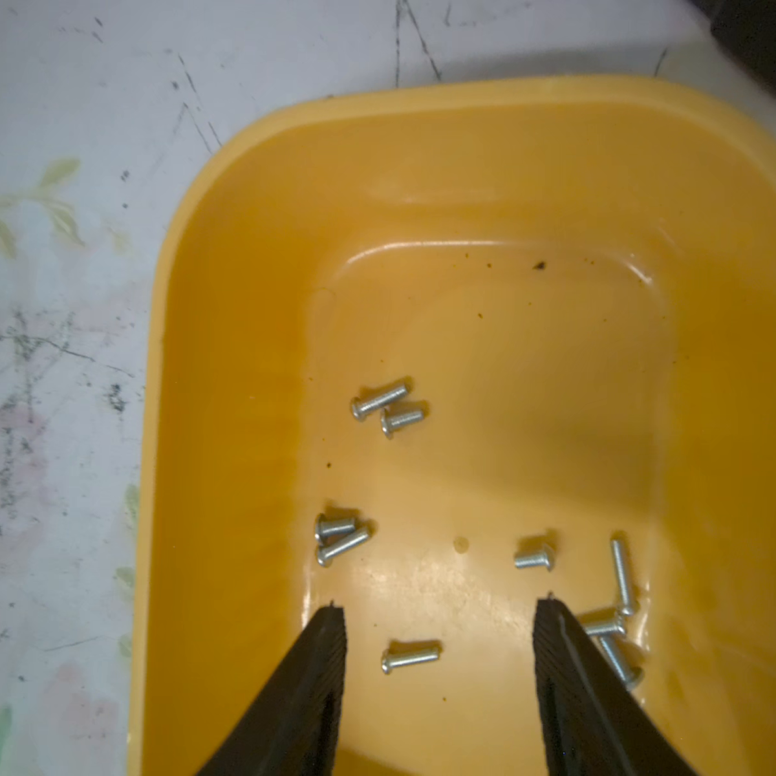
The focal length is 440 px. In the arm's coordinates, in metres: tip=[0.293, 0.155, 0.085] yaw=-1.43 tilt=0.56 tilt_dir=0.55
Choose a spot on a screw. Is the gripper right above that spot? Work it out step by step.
Screw: pixel (361, 408)
Spot straight below the gripper: (482, 534)
Gap right in the image: about -0.045 m
Gap up in the image: about 0.044 m
Image right, in the arm's axes = (cos(yaw), sin(yaw)) = (cos(-1.43), sin(-1.43)) = (0.140, -0.990)
Image up, in the arm's axes = (-sin(yaw), cos(yaw)) = (0.990, 0.140)
Move = gap right * image right + gap up * image up = -0.045 * (0.140, -0.990) + 0.044 * (0.990, 0.140) = (0.037, 0.051) m
New position = tip + move = (0.293, 0.155) + (0.037, 0.051) = (0.330, 0.206) m
Length of the move = sqrt(0.037^2 + 0.051^2) = 0.063 m
Lined up (within 0.02 m)? 0.063 >= 0.02, so no
